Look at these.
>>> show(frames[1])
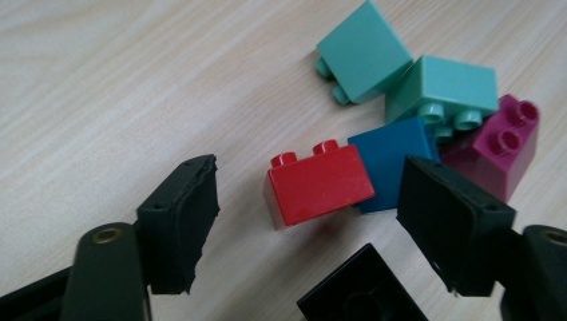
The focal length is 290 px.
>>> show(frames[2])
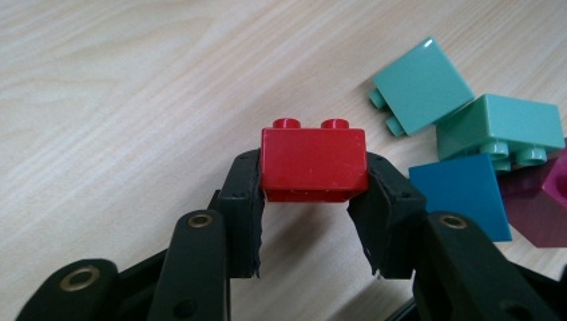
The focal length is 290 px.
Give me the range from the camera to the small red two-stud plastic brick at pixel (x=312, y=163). approx. 3.4 inches
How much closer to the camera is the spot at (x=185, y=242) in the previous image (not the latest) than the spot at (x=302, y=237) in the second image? 2.1 inches
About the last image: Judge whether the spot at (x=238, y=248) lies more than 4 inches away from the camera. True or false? false
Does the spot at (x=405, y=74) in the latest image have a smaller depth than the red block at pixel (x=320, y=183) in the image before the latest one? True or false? false
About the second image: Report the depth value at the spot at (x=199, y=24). approx. 5.8 inches
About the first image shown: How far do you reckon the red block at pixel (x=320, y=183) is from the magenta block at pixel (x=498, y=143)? approx. 2.8 inches
